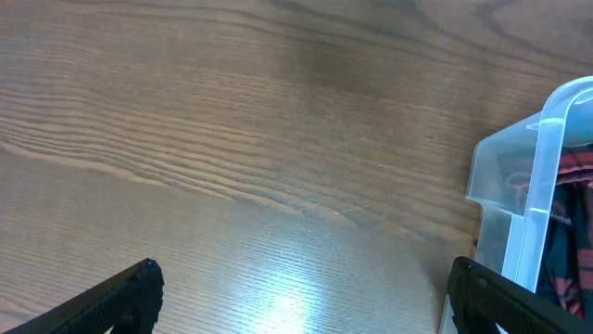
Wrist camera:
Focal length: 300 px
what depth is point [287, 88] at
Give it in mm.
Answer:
Around 341 mm
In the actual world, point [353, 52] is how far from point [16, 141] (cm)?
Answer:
Around 42.8 cm
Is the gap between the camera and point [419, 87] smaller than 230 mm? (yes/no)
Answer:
No
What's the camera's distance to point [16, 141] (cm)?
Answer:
Around 37.4 cm
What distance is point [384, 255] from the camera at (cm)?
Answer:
Around 32.3 cm
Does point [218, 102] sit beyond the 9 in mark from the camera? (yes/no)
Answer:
Yes
